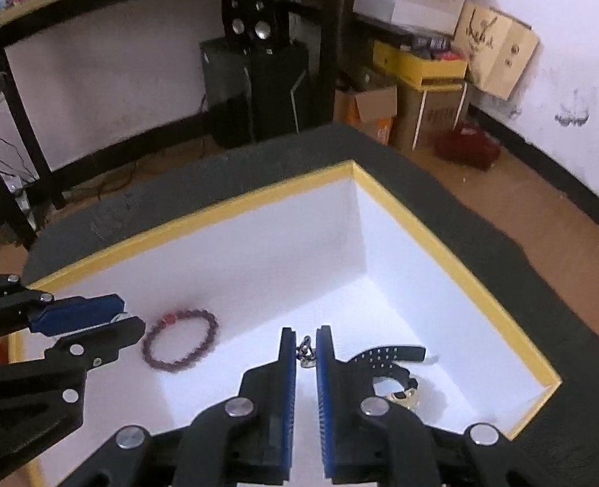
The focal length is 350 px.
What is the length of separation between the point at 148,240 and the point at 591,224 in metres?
1.531

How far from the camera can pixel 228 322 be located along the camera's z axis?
0.310 m

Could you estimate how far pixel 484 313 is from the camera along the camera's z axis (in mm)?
211

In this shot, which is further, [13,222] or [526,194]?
[526,194]

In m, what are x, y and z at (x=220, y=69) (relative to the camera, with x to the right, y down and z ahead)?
(-0.253, -0.556, 1.004)

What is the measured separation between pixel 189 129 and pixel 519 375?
135.1 cm

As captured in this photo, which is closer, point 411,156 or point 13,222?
point 13,222

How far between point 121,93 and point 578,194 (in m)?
1.809

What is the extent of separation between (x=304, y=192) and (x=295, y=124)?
0.866 m

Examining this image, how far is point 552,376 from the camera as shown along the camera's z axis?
16.2 cm

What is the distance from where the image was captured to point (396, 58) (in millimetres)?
1071

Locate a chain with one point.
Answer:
(307, 353)

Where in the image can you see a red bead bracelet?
(181, 342)

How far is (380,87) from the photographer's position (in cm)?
106.3

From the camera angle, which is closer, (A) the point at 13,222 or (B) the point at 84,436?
(B) the point at 84,436

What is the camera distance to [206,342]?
29.3cm

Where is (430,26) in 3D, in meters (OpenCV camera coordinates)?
(0.485, -0.822, 1.068)

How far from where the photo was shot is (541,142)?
3.886 ft

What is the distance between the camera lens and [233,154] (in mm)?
492
